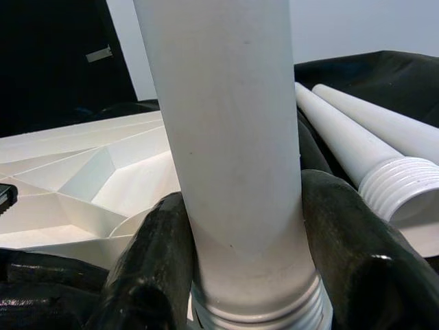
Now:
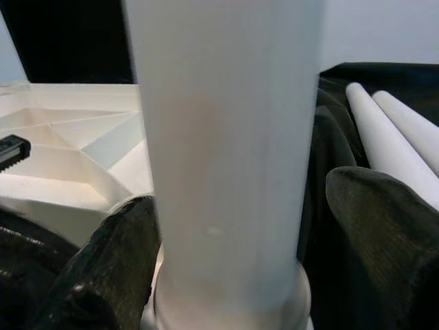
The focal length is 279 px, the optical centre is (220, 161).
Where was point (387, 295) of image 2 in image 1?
on the gripper
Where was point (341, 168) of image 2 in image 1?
on the gripper
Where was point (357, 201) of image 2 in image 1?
on the gripper
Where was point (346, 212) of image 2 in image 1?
on the gripper
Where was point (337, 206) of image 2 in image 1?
on the gripper
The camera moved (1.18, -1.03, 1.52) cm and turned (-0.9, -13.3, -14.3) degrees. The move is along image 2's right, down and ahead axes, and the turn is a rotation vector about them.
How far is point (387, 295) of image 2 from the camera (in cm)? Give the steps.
Match in image 1: it moves with the camera, so can't triangulate
Estimated depth: about 6.4 cm
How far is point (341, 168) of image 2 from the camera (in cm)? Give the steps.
Match in image 1: it moves with the camera, so can't triangulate
Estimated depth: about 9.7 cm
